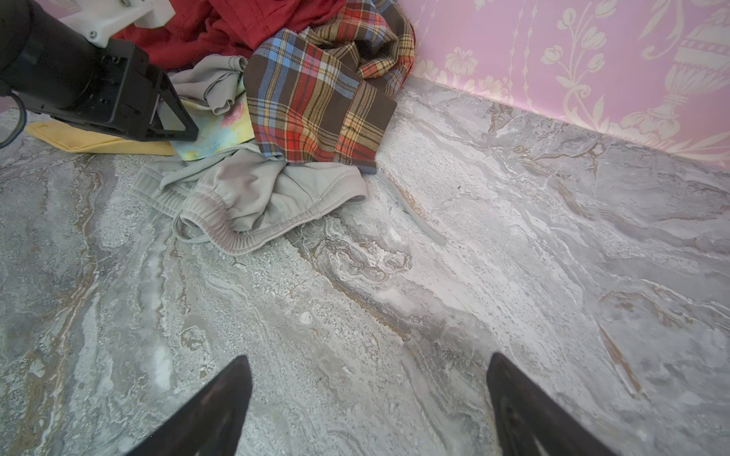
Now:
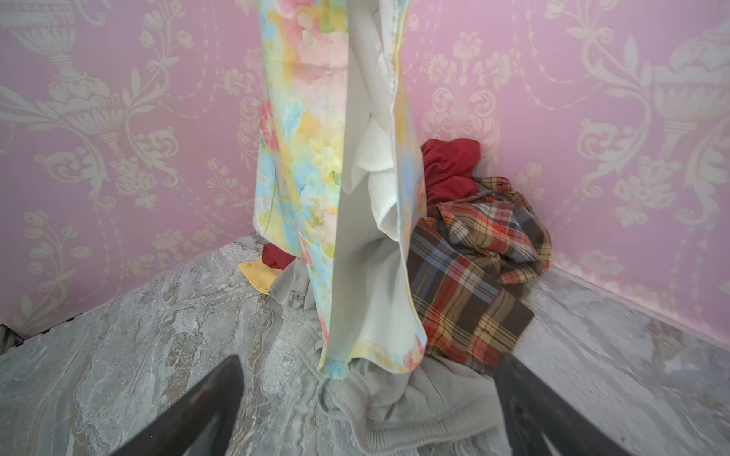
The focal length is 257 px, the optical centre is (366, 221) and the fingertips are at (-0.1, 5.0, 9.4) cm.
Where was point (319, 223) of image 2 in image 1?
out of view
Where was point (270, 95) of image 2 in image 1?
out of view
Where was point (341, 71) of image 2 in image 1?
out of view
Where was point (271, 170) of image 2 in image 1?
out of view
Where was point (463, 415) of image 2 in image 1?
[327, 198]
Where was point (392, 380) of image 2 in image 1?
[252, 189]
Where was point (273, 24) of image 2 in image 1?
out of view
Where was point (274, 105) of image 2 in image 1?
out of view
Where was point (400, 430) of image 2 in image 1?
[268, 230]
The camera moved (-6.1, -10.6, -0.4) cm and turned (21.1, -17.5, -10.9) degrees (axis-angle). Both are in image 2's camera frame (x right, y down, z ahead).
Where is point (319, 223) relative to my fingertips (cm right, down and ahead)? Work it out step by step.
In image 1: out of view, so can't triangulate
Depth ≈ 18.7 cm
Right of the camera = (x − centre x) × depth / focal length = (319 − 366) × 18.7 / 257 = -3.4 cm
Down from the camera = (y − centre y) × depth / focal length = (223 − 221) × 18.7 / 257 = 0.1 cm
From the fingertips = (right, down, depth) − fingertips = (-3.4, 0.1, 18.7) − (-0.1, 5.0, 9.4) = (-3.3, -4.9, 9.3) cm
Between the fingers? no
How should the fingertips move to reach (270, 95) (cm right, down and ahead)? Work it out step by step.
In image 1: out of view, so can't triangulate
Depth ≈ 17.7 cm
Right of the camera ≈ -6.6 cm
Down from the camera ≈ -8.2 cm
From the fingertips = (right, down, depth) − fingertips = (-6.6, -8.2, 17.7) − (-0.1, 5.0, 9.4) = (-6.5, -13.2, 8.3) cm
Between the fingers? no
